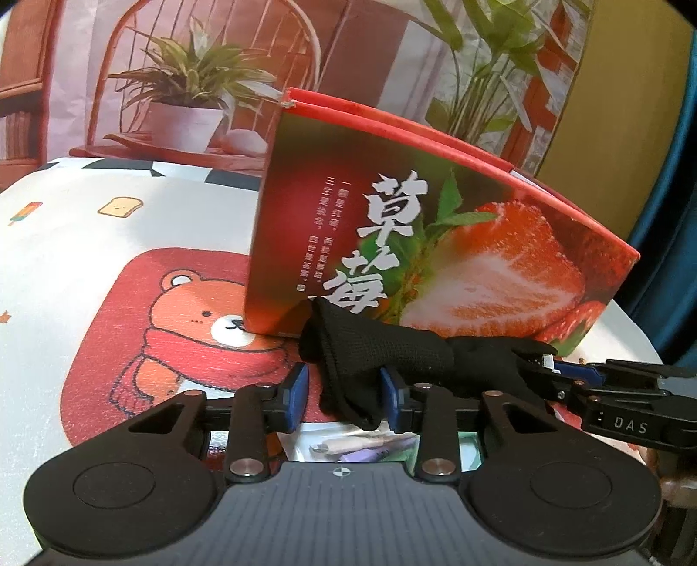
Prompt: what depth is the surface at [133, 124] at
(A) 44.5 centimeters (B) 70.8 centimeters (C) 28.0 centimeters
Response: A

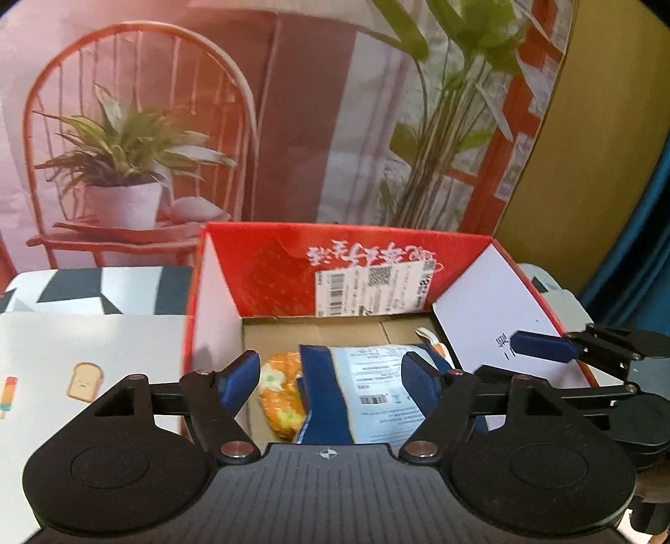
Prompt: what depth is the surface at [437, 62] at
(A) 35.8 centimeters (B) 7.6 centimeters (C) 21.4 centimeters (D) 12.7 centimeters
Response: A

